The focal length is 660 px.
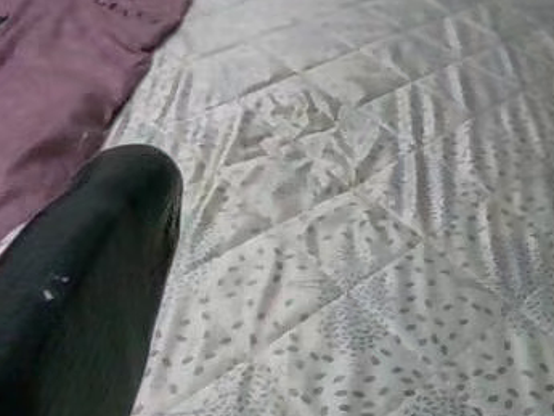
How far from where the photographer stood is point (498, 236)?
1.976 ft

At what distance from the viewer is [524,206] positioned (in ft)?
2.072

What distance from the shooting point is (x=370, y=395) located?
48.9cm

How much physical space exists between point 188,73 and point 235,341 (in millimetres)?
382

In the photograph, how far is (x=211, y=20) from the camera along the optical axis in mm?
879

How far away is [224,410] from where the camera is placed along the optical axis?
484 millimetres

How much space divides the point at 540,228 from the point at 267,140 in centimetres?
29.3

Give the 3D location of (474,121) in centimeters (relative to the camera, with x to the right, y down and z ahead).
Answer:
(22.8, -10.0, 73.2)

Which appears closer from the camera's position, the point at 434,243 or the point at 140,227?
the point at 140,227

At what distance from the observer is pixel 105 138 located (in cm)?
69.4

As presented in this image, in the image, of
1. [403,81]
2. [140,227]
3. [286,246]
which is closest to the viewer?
[140,227]

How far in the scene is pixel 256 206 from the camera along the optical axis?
2.065ft

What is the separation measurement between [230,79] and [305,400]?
1.381ft

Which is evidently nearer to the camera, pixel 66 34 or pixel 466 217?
pixel 466 217

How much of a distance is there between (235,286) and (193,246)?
0.059 meters

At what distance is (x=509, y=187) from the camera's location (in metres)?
0.651

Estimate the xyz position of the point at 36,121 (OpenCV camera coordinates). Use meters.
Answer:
(-0.235, -0.086, 0.661)

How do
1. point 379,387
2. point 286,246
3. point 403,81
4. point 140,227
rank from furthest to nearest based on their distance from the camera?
point 403,81, point 286,246, point 379,387, point 140,227

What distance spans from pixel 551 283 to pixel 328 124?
293 millimetres

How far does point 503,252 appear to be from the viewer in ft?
1.926

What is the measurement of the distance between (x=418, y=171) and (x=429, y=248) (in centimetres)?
10.7

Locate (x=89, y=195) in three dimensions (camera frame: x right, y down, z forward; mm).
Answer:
(-23, -2, 83)

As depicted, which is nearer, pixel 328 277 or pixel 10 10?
pixel 328 277
